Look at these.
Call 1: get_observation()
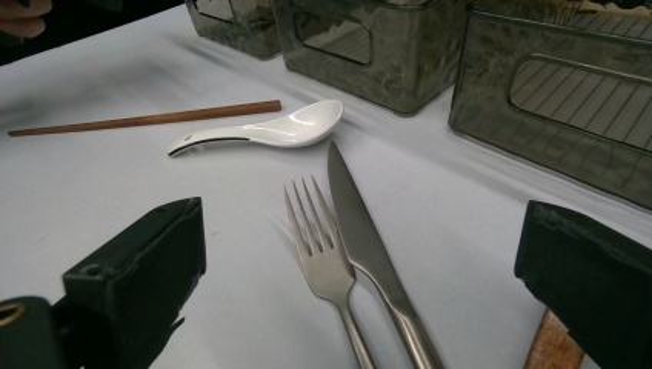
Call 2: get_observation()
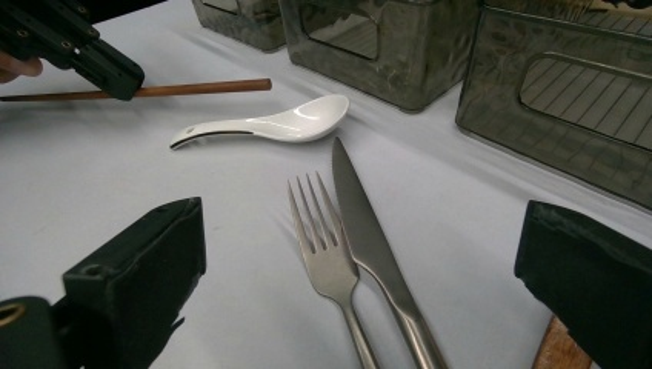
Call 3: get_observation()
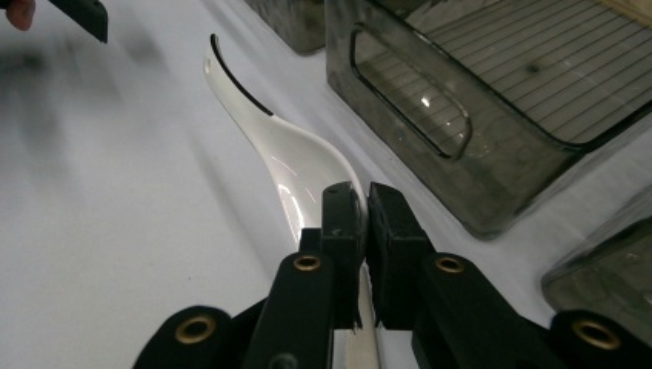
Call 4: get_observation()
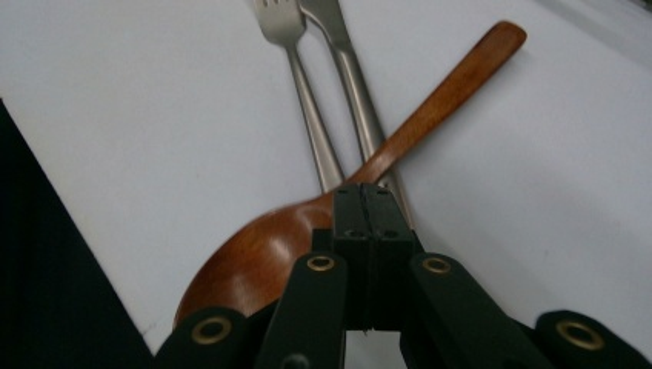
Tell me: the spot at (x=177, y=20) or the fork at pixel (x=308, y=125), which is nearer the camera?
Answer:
fork at pixel (x=308, y=125)
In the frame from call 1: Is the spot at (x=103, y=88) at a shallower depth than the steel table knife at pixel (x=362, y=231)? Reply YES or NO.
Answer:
NO.
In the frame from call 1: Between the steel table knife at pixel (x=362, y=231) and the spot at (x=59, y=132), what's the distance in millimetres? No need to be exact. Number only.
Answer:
296
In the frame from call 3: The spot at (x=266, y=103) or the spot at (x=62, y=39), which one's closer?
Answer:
spot at (x=266, y=103)
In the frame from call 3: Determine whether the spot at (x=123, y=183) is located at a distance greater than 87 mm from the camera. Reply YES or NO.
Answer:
YES.
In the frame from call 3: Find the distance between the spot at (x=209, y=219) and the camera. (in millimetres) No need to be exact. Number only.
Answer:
178
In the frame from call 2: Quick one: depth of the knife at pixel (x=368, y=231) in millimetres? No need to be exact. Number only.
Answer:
171
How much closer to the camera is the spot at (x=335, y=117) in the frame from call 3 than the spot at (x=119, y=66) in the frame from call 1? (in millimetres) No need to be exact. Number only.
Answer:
173
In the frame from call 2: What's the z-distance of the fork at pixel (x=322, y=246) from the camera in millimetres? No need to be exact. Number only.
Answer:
171
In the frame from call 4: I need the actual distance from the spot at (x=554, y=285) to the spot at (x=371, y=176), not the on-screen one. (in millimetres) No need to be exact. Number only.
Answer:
75
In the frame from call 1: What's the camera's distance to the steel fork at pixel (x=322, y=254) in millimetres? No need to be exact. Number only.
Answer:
170
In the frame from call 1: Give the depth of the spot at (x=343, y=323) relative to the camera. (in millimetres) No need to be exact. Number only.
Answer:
145
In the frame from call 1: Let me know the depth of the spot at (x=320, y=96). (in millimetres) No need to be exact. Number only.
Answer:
280
